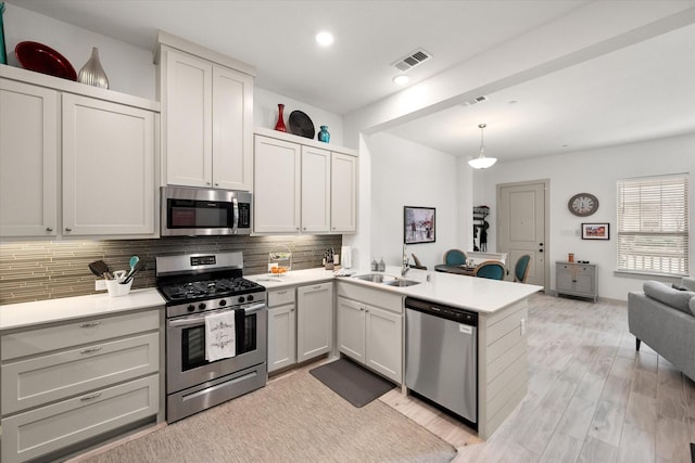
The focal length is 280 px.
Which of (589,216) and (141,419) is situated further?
(589,216)

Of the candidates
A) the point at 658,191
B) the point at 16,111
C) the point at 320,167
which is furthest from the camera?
the point at 658,191

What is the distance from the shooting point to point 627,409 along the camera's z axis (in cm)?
229

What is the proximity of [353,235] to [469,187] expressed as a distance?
359 centimetres

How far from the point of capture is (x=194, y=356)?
7.18 ft

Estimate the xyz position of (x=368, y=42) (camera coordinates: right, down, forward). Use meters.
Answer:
(0.17, -1.56, 2.35)

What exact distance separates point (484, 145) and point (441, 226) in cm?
170

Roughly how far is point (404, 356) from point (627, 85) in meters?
3.65

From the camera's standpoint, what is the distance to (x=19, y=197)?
1.79 metres

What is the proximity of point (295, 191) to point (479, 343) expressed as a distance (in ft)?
7.26

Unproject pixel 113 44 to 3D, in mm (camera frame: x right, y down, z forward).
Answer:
(-1919, -1532, 2330)

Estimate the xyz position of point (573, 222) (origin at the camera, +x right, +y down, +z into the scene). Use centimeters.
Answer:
(465, -18, 584)

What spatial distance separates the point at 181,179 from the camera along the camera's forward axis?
2.35 metres

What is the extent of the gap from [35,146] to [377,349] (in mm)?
2946

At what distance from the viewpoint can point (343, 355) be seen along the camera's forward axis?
10.3 feet

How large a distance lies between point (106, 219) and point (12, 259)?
0.65 meters

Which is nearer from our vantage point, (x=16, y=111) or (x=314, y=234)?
(x=16, y=111)

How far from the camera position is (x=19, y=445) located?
1.64m

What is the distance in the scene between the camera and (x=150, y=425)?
2.09 m

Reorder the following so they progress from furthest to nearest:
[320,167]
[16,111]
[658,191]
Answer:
[658,191]
[320,167]
[16,111]

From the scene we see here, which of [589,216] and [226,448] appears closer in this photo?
[226,448]

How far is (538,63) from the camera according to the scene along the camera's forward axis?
2105 millimetres

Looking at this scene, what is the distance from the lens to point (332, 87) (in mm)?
3100
